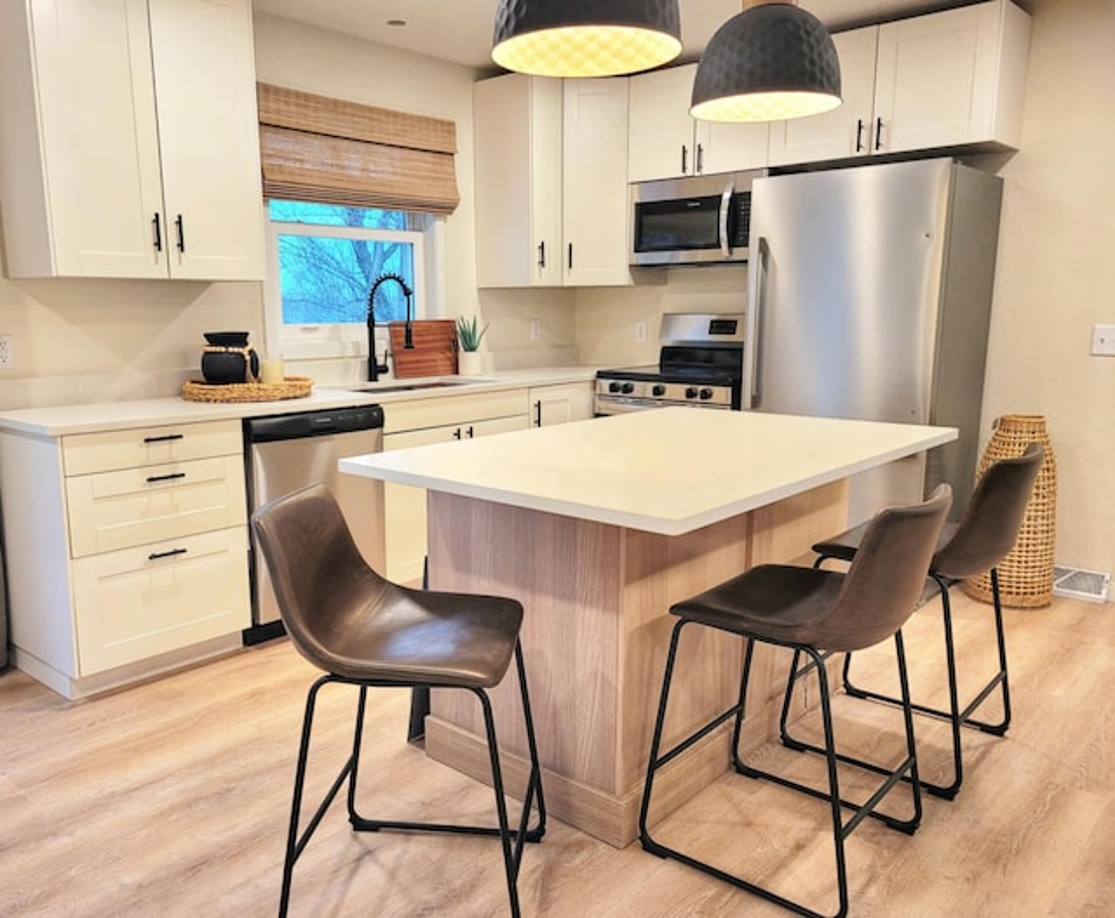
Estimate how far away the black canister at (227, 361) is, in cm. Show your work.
Opposite edges: (200, 359), (259, 359)
Real size ≈ 22.0 cm
Apparent size = 259 - 200 = 59 px
Focal length ≈ 890 px
Depth = focal length · real size / apparent size = 890 · 22.0 / 59 = 331.9 cm
